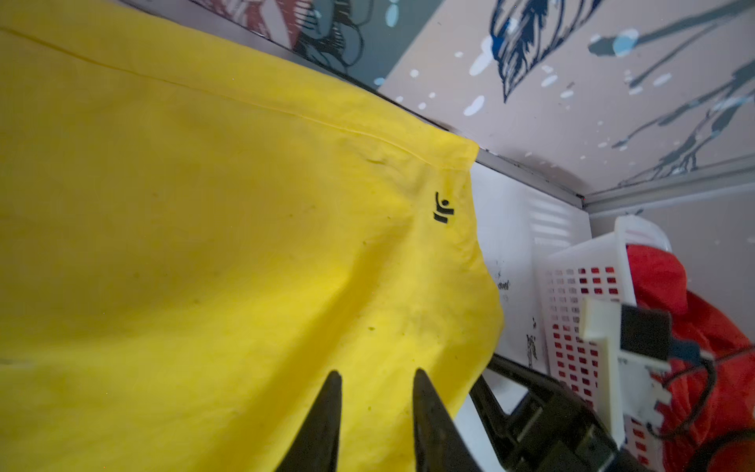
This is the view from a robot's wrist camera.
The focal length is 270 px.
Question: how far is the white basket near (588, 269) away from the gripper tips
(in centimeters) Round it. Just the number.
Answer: 32

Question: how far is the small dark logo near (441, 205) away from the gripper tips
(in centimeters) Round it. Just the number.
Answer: 20

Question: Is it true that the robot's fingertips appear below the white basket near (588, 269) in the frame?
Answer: yes

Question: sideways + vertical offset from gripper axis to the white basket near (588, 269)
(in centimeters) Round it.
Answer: right: 24, down: 8

